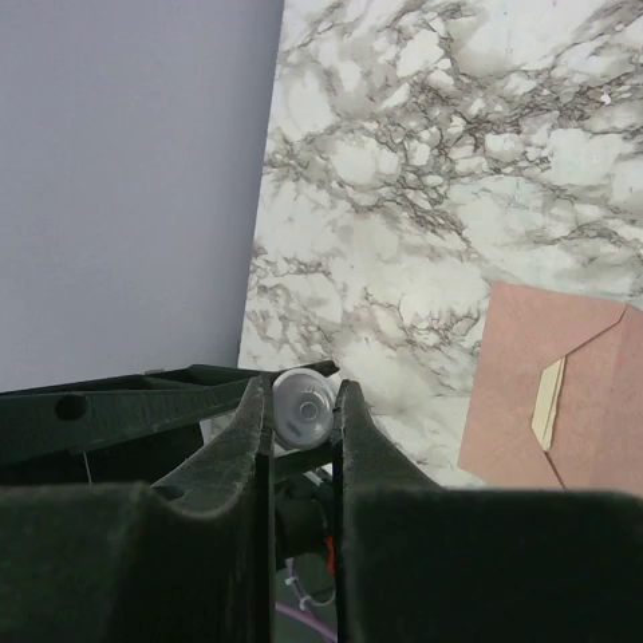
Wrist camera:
**Question:** Measure how far the envelope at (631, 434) is from the gripper's fingertips. [inches] Don't use digits.
**Answer:** eleven inches

